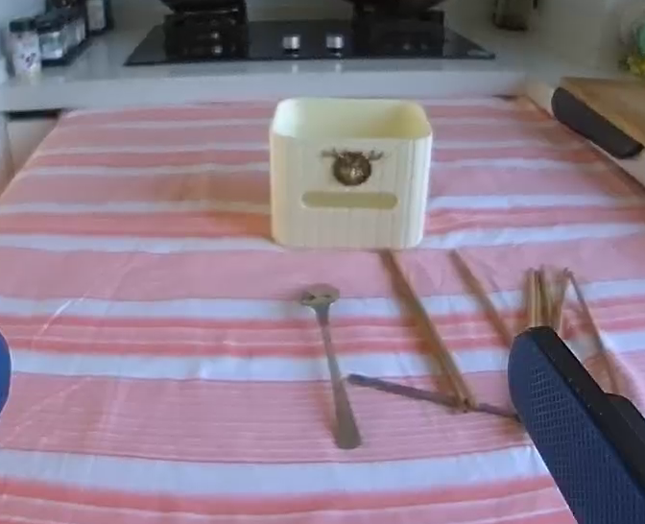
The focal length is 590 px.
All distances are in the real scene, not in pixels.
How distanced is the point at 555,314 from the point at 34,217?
57.3cm

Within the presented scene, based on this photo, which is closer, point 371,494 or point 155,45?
point 371,494

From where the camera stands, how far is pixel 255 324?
1.659ft

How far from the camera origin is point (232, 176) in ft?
2.471

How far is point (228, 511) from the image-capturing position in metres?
0.343

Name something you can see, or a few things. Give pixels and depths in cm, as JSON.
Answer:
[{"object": "cream utensil box", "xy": [350, 171], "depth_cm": 56.5}, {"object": "metal spoon", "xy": [331, 360], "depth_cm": 47.1}, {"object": "pink striped table", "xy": [166, 505], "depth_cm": 34.1}]

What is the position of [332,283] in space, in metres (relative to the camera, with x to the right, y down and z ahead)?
(0.010, 0.021, 0.561)

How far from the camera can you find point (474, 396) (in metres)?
0.436

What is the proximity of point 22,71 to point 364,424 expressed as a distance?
0.944 m

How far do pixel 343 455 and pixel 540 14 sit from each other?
133.2cm

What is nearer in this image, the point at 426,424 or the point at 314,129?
the point at 426,424

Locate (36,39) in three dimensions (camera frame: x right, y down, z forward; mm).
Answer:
(-540, -410, 969)

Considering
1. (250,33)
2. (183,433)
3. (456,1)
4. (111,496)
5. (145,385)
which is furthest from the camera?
(456,1)

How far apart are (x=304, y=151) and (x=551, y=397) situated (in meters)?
0.478

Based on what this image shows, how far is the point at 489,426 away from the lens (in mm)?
409

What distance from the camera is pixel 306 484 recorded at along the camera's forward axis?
36.5 centimetres

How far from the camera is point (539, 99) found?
3.309 feet

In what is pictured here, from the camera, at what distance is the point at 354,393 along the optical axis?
441 millimetres
